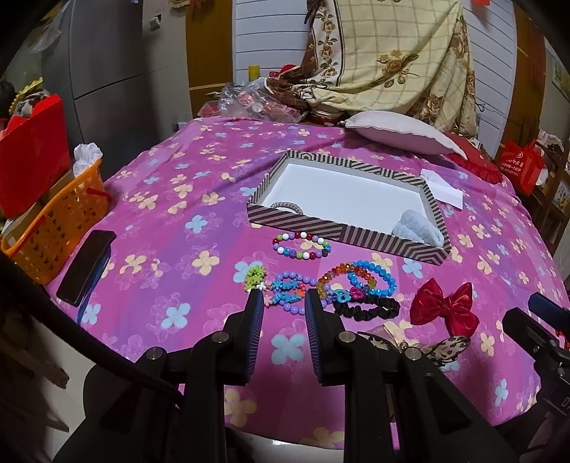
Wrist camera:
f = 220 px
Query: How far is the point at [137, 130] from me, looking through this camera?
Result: 102.5 cm.
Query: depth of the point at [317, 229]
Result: 31.9 cm.
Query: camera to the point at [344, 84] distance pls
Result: 84.4 cm.
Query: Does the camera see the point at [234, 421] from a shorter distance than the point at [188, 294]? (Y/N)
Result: Y.
